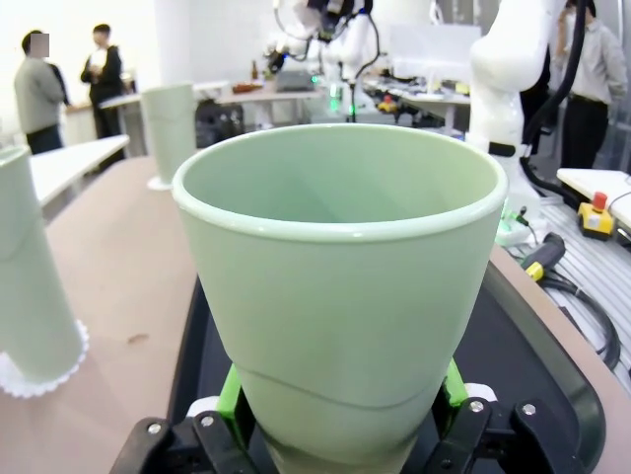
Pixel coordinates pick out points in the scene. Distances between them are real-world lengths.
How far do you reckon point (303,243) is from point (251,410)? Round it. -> 0.08 m.
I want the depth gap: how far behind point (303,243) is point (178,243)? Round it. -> 0.32 m.
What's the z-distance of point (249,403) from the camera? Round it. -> 0.10 m.
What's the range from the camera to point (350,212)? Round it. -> 0.13 m.
